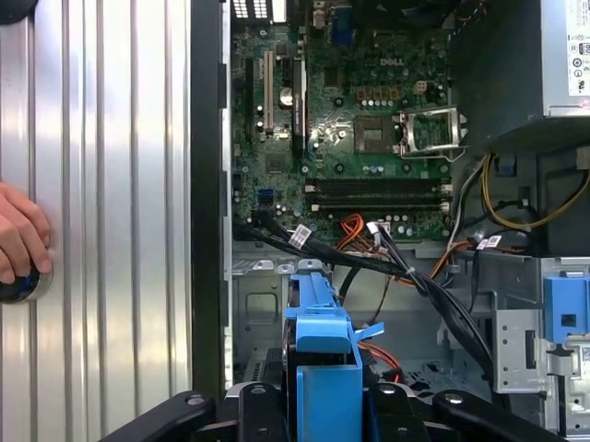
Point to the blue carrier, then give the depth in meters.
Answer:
[323, 354], 0.120 meters

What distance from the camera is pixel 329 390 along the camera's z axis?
0.112 meters

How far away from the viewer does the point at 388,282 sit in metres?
0.417

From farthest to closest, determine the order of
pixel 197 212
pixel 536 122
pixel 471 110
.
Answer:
pixel 471 110 → pixel 536 122 → pixel 197 212

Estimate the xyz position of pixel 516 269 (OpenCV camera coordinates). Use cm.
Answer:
(18.1, 3.6, 29.3)

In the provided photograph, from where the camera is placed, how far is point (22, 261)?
376 millimetres

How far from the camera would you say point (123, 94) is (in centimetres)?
42.4

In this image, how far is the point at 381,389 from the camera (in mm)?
113

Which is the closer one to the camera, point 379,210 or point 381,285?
point 379,210

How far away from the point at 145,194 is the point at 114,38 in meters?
0.188

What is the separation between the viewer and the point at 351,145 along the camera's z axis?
409 mm

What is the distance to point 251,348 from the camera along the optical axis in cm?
41.5

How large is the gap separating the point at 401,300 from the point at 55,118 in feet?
1.491

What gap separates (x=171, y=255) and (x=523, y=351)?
0.352 metres

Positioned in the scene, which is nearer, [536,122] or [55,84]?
[536,122]

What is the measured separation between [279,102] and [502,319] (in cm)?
29.8

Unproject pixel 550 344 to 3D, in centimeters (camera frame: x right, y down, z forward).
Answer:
(18.8, 8.7, 26.4)

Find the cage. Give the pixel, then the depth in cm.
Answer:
(260,298), 41.8 cm

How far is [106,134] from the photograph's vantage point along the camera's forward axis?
1.387 ft
